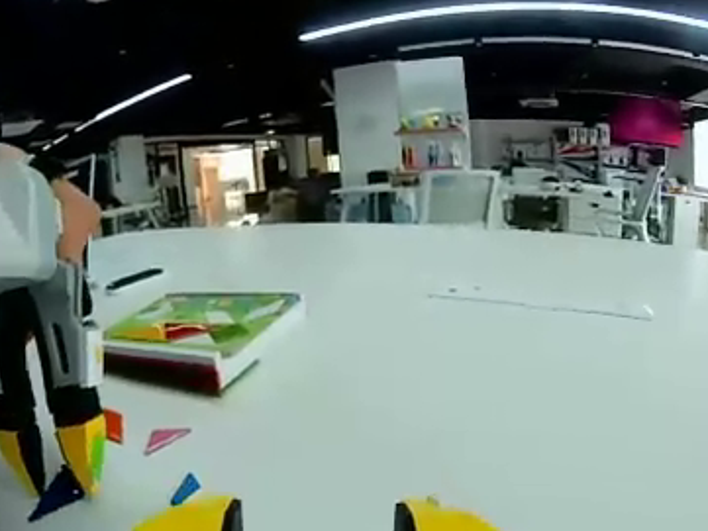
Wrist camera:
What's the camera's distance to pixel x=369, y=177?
Somewhere near 5.43 meters.
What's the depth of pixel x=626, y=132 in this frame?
Maybe 2.46 meters.
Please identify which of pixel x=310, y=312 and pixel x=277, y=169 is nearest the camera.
Pixel x=310, y=312, by the look of it.
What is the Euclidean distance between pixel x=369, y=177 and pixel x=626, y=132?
Around 3.47 meters, point to point.
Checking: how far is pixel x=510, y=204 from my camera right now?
Approximately 3.39 meters.
